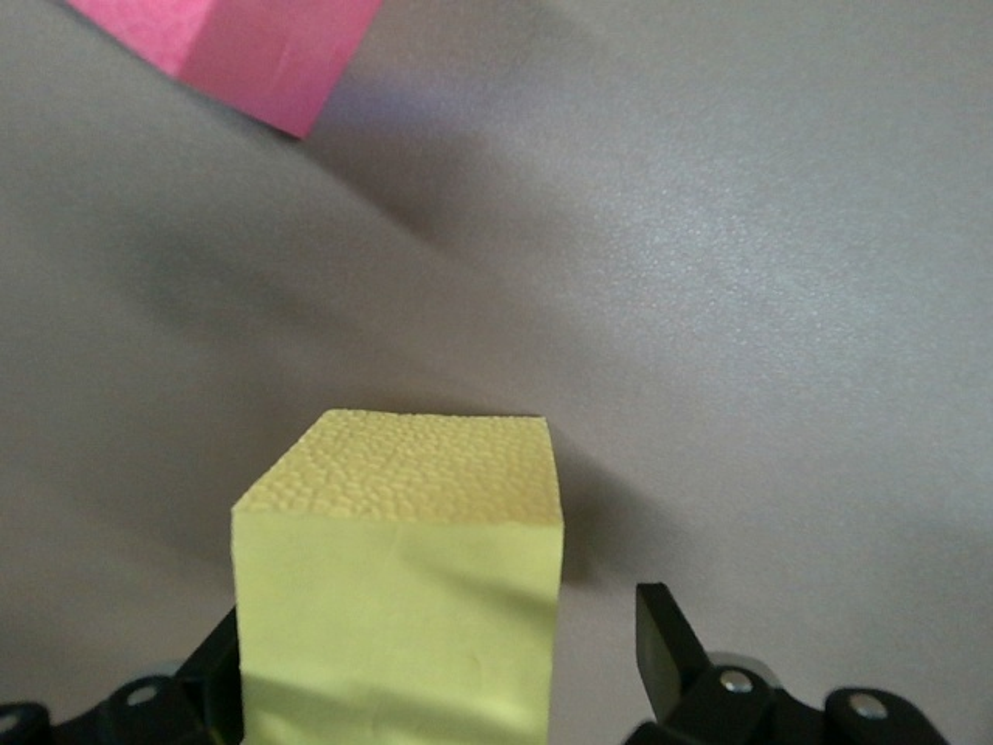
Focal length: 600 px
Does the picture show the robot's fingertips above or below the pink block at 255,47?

below

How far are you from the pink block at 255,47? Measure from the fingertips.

13.5 cm

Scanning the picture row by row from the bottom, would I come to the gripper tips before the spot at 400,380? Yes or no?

yes

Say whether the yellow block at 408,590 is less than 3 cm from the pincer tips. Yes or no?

no

